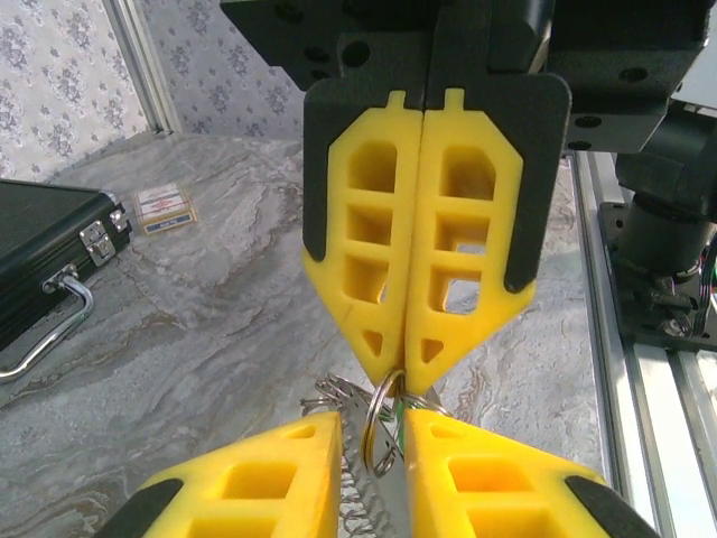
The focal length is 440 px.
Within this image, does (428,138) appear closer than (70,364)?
Yes

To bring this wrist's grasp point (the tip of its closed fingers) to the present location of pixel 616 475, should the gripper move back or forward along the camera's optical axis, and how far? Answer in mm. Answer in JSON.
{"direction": "forward", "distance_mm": 163}

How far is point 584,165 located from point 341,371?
0.436m

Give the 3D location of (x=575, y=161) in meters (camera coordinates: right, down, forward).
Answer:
(0.278, -0.142, 0.574)

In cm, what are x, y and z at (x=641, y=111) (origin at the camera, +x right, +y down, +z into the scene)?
(7.0, -4.0, 10.9)

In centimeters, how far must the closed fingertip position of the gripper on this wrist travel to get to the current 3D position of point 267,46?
9.4

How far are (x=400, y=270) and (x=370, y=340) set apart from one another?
1.8 centimetres

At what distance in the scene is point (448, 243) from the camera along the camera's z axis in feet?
0.321

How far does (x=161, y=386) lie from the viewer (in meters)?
0.329

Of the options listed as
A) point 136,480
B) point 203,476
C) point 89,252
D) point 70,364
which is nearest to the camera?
point 203,476

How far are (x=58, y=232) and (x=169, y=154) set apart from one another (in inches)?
12.50

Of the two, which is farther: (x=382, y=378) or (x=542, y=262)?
(x=542, y=262)

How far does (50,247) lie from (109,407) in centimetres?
16.8

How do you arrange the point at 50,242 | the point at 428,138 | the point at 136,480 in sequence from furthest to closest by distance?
the point at 50,242 → the point at 136,480 → the point at 428,138

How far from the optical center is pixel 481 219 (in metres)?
0.087

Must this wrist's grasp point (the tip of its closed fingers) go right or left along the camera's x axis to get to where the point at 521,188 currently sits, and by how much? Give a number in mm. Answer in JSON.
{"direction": "right", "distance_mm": 28}

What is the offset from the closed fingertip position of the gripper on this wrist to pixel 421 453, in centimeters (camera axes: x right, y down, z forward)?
(0.8, -0.6, -2.3)

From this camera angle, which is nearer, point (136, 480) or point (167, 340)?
point (136, 480)

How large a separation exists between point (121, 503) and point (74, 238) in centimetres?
25.7

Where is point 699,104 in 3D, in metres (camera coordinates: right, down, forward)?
(0.225, -0.110, 0.291)

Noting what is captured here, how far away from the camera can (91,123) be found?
2.334 ft

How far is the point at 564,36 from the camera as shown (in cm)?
9.8

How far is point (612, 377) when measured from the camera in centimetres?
30.9

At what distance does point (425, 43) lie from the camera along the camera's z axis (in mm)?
87

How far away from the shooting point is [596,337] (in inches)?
13.36

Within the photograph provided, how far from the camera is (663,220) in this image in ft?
1.123

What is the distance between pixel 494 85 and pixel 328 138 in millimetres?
35
